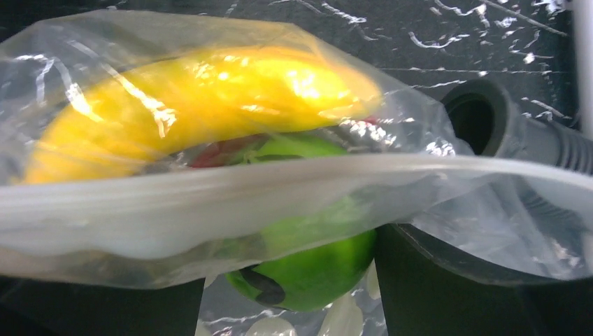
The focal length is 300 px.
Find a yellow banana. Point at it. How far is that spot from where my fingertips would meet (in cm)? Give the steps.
Where the fingertips would meet: pixel (293, 210), depth ≈ 14.9 cm
Yellow banana: pixel (217, 94), depth ≈ 10.9 cm
Ahead = object depth - fingertip depth = 10.9 - 14.9 = -4.0 cm
Right of the fingertips ≈ -2.7 cm
Down from the fingertips ≈ -4.6 cm
Distance = sqrt(ahead^2 + right^2 + down^2) = sqrt((-4.0)^2 + (-2.7)^2 + (-4.6)^2) = 6.7 cm
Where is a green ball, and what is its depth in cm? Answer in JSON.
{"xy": [297, 283], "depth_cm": 11.1}
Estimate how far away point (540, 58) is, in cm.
20.4
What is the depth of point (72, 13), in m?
0.156
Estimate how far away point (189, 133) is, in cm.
11.1
